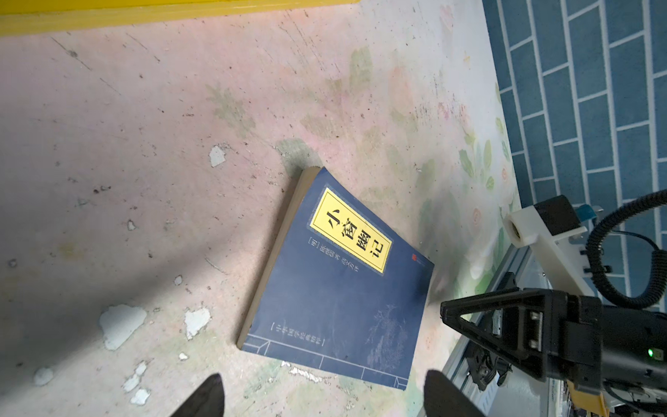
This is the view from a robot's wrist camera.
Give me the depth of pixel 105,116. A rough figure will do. 13 centimetres.
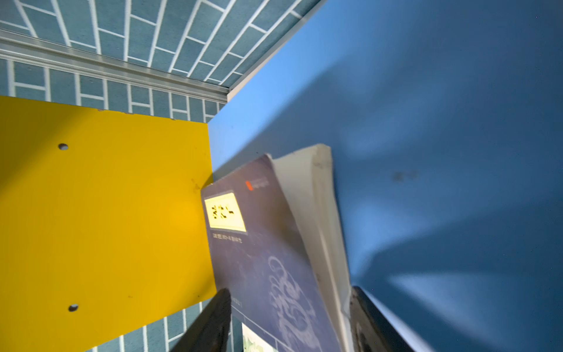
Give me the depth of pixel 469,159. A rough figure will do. 7 centimetres.
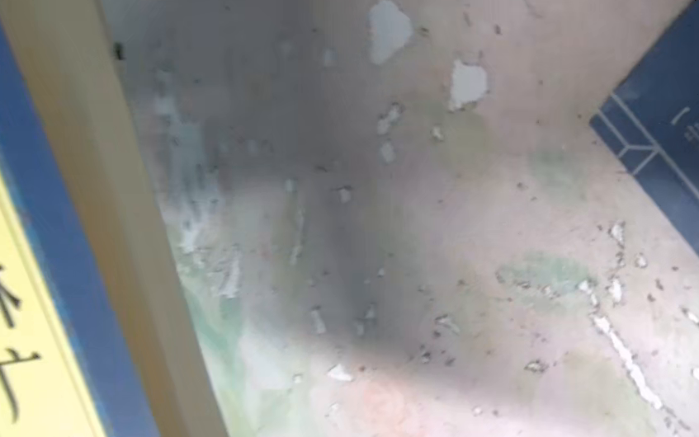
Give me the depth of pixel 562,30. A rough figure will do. 15 centimetres.
